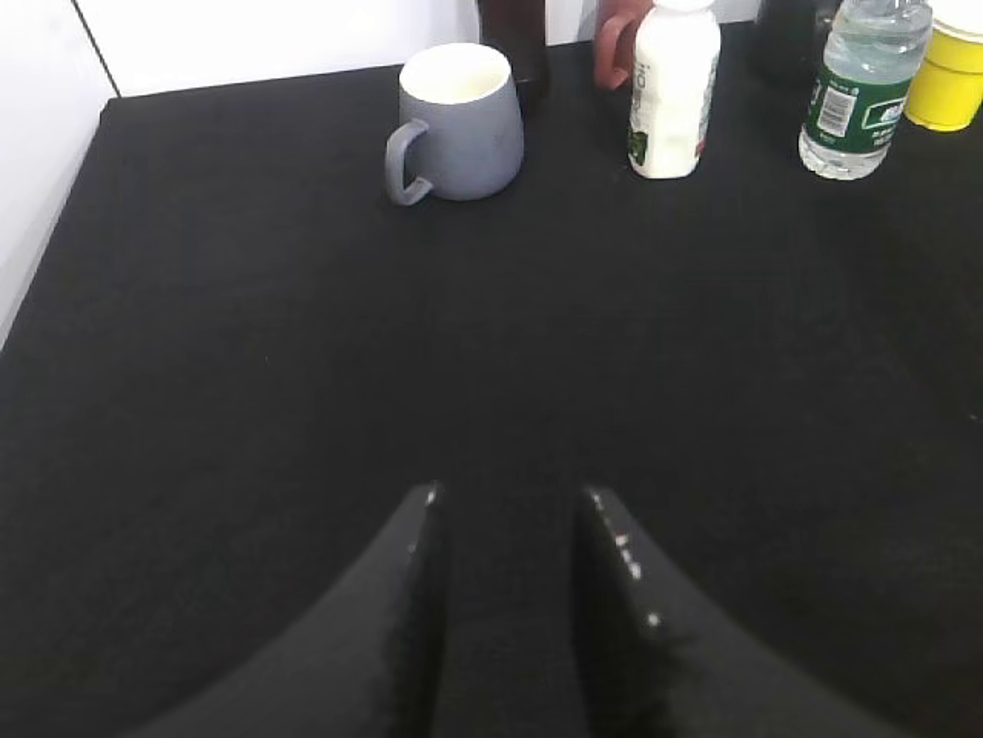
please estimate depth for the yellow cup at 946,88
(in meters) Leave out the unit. 0.550
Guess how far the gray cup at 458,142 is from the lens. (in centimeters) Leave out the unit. 49.8
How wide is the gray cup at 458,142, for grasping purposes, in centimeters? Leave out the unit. 8.4
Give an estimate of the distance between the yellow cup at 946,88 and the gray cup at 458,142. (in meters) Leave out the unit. 0.358
